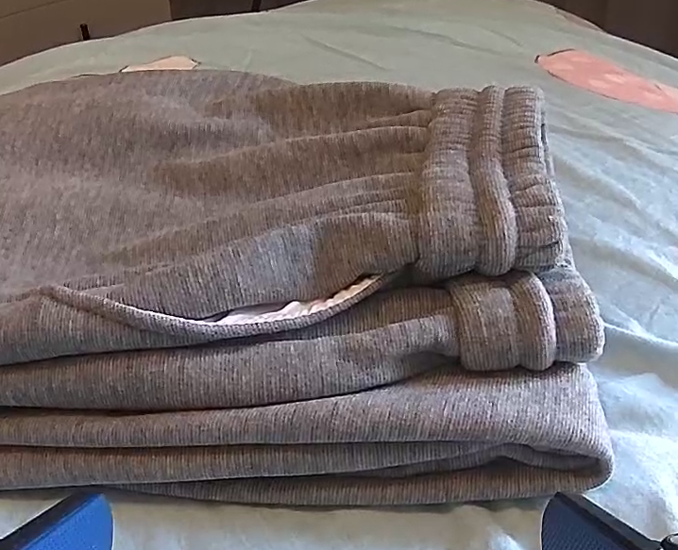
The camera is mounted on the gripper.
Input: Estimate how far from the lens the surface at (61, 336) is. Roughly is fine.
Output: The camera is 8 in from the surface at (61, 336).
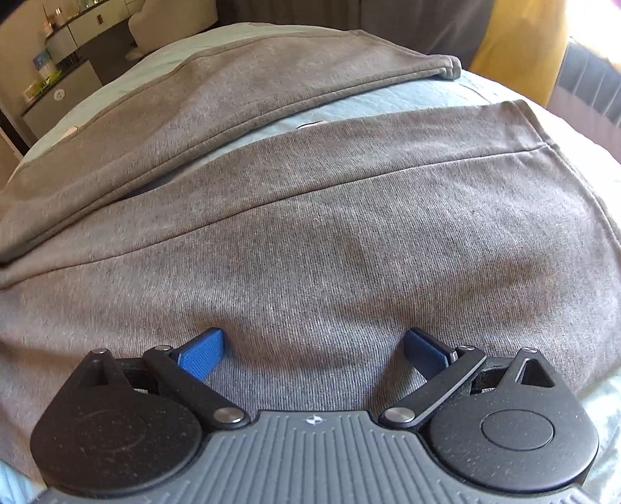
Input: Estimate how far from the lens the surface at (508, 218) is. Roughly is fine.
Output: The camera is 6 in from the surface at (508, 218).
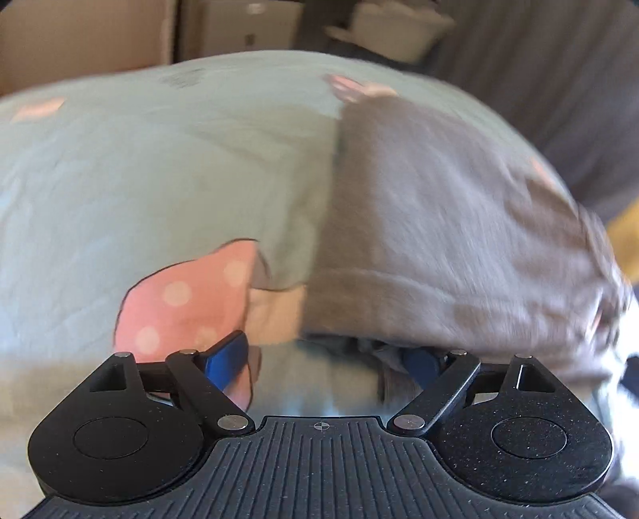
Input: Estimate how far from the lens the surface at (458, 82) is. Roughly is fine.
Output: The camera is 48 in from the surface at (458, 82).
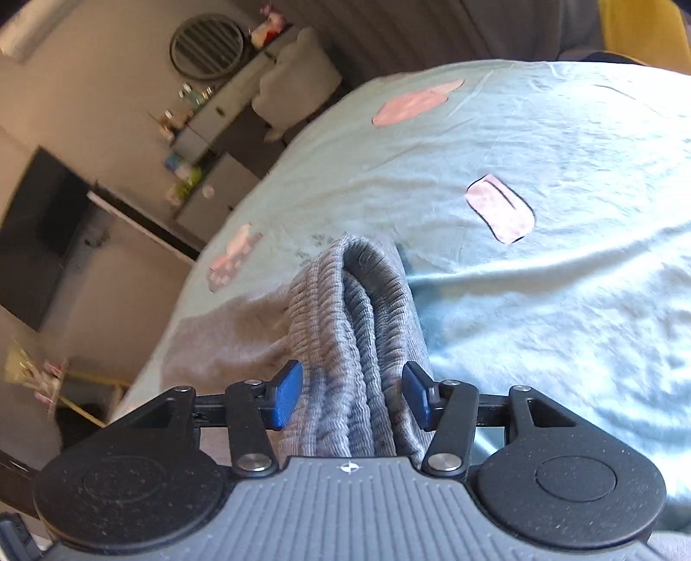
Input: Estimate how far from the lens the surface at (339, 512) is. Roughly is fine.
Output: The camera is 2 in from the surface at (339, 512).
